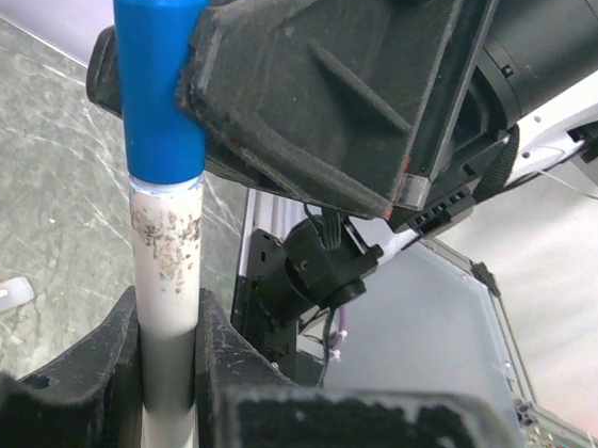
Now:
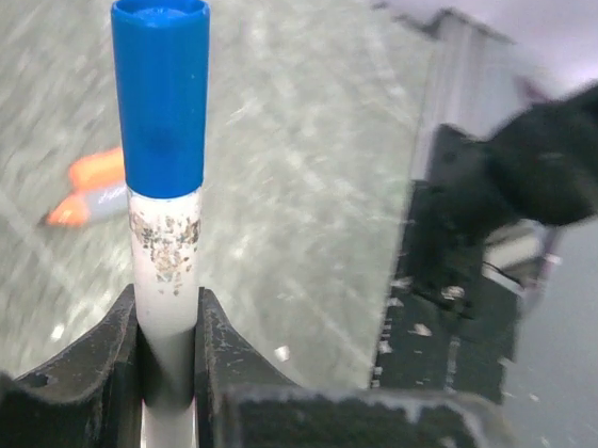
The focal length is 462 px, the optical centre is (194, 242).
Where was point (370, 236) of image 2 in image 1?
hidden
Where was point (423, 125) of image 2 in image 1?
[244, 230]
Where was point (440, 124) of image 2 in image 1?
[255, 229]
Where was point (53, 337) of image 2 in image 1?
out of view
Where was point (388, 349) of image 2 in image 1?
hidden
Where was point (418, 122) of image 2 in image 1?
[240, 227]
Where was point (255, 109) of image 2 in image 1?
[104, 219]
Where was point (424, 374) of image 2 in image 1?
hidden
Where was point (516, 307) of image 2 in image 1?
[320, 375]
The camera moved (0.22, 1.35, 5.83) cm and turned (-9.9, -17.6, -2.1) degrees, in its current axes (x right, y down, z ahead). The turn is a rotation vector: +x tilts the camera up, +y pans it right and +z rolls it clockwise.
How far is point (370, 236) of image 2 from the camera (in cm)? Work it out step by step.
In image 1: hidden, so can't triangulate
Depth by eye ≈ 40.0 cm
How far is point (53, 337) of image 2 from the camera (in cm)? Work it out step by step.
In image 1: out of view, so can't triangulate
Depth by eye ≈ 30.0 cm
